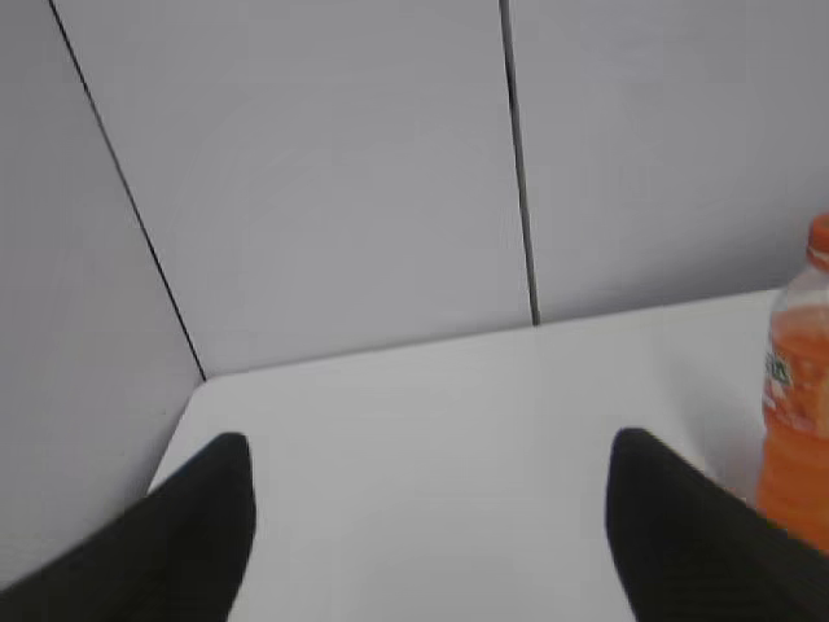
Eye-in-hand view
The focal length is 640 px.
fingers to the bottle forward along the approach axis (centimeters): 23.5
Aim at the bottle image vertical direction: down
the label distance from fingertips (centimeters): 33.5
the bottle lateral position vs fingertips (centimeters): right 23.5
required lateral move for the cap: right
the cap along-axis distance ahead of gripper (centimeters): 24.0
